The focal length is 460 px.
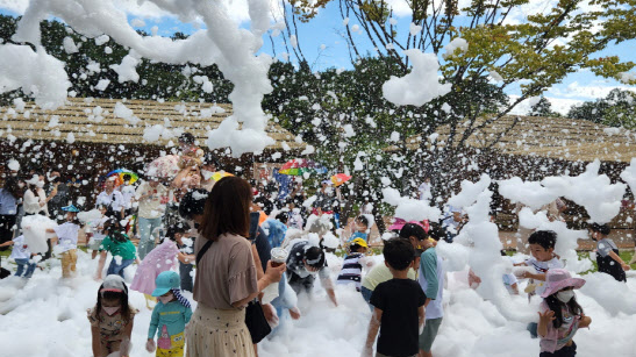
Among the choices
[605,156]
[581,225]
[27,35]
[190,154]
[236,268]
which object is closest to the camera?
[236,268]

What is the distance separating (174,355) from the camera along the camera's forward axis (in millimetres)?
3722

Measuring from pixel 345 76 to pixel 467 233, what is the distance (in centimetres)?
1945

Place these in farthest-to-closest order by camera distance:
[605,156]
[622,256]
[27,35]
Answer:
[605,156] → [622,256] → [27,35]

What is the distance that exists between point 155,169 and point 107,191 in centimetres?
194

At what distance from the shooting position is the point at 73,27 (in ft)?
12.1

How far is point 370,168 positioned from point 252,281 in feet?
33.9

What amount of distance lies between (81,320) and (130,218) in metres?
2.14

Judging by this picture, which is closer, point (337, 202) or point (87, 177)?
point (337, 202)

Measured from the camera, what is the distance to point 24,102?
1570 cm

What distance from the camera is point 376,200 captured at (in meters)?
12.9

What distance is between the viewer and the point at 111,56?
80.0ft

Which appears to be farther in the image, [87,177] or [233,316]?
[87,177]

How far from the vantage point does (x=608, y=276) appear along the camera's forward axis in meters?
4.68

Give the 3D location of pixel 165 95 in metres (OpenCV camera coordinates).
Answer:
(-7.32, -3.97, 21.71)

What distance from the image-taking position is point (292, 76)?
76.2 feet

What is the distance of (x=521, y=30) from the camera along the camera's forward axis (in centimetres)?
895

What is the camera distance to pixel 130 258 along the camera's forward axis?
5812 millimetres

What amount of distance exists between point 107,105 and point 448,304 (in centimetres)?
1407

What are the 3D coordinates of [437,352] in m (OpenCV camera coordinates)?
(1.10, 1.60, 4.38)

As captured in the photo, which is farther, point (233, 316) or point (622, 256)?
point (622, 256)

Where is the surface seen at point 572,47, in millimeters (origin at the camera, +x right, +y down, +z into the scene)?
(4849, -2513, 8831)

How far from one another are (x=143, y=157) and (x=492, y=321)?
10677 millimetres
